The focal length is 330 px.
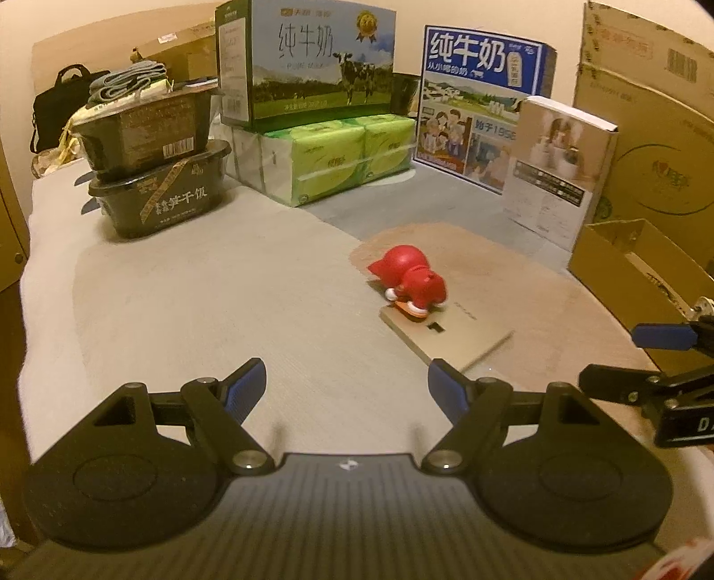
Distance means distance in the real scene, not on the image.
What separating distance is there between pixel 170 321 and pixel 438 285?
233 mm

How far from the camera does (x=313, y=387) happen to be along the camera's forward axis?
8.83 inches

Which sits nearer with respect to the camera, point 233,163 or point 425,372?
point 425,372

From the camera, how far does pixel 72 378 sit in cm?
20.1

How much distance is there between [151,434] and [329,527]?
45 millimetres

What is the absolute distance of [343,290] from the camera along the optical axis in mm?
308

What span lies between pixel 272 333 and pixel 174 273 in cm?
14.2

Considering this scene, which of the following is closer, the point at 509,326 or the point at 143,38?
the point at 509,326

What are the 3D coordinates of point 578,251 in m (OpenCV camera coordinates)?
(0.277, -0.036, 0.328)

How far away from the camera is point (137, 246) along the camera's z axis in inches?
13.99

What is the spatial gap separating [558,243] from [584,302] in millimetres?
121

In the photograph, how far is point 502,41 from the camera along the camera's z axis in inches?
14.76

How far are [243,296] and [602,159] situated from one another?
0.441 m

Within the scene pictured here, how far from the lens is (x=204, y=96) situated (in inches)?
13.36

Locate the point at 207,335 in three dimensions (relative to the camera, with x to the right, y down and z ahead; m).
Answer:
(-0.116, 0.044, 0.256)

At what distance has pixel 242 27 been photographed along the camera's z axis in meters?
0.317

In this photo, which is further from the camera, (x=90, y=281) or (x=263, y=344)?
(x=90, y=281)

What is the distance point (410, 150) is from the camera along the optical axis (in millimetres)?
540

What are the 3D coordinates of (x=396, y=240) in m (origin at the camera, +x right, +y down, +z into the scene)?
(0.056, -0.048, 0.378)

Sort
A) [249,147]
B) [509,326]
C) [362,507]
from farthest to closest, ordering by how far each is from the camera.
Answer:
[249,147] → [509,326] → [362,507]

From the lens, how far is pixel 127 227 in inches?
14.12

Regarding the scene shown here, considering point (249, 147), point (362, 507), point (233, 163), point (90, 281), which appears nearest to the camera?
point (362, 507)

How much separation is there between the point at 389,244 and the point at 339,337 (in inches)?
5.86
